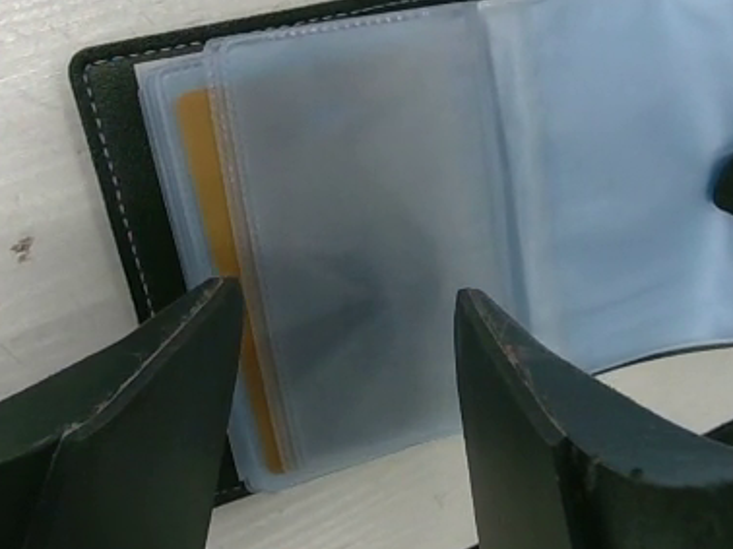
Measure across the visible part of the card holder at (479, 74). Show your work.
True size ~ 13.8 cm
Edges: (131, 279), (715, 162)
Size in the image = sqrt((715 - 131)**2 + (279 - 162)**2) = 596 px
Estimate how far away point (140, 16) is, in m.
0.151
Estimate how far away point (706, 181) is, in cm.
18.6
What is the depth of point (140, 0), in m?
0.150
